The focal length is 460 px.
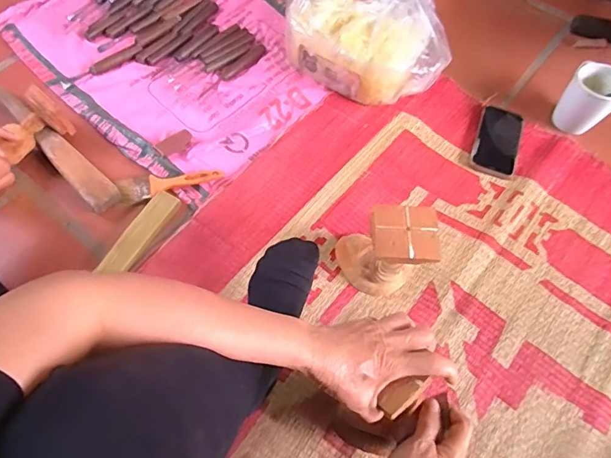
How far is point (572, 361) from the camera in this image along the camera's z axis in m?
0.68

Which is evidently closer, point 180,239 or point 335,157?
point 180,239

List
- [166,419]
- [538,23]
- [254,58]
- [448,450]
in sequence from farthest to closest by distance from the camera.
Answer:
[538,23], [254,58], [448,450], [166,419]

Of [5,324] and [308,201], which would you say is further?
[308,201]

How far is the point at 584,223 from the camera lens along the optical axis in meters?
0.78

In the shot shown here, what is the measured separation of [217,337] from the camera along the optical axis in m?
0.36

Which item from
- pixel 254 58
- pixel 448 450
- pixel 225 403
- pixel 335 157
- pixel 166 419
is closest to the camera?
pixel 166 419

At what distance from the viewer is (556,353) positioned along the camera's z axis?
0.68 metres

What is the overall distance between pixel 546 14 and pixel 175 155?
2.752 feet

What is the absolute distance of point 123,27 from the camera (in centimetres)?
89.0

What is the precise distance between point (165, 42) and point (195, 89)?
0.455ft

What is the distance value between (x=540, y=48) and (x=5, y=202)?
41.42 inches

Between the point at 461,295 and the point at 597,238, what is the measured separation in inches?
10.19

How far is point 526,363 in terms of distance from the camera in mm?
670

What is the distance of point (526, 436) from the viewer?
0.62 meters

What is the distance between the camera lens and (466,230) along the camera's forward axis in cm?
76.1

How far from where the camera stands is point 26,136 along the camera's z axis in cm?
70.6

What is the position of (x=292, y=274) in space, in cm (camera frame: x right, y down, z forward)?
(-1.8, 5.8, 59.1)

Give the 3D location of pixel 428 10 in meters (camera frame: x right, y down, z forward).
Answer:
(0.211, -0.377, 0.810)

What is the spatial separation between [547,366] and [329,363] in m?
0.41

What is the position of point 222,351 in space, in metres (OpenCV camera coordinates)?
(-0.068, 0.099, 0.367)

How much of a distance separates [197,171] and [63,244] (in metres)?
0.24
